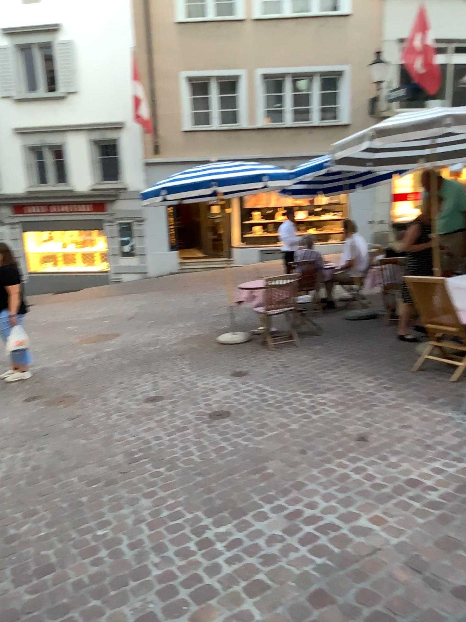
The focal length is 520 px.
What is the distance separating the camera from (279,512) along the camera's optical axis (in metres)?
2.65

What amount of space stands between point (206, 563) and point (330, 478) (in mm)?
930

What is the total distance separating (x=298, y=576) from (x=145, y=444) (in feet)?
6.00

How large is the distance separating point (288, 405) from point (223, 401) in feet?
2.00

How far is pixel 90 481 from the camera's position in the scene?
3.27 m

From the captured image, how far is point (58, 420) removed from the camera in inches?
177

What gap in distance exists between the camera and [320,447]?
11.1 ft

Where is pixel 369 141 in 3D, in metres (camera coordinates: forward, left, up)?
(4.56, -1.21, 1.44)

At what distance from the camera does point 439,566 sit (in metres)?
2.12

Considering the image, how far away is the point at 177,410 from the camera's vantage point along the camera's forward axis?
14.4ft

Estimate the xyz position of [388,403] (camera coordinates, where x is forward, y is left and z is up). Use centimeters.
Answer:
(404, -122, -77)

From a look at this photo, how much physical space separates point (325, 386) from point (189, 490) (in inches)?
77.2

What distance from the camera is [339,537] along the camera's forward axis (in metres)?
2.38

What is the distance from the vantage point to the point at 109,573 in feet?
7.64

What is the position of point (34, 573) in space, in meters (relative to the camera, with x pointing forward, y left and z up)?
(2.39, 0.92, -1.24)

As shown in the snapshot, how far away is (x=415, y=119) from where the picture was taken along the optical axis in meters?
4.27

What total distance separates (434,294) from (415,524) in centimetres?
261
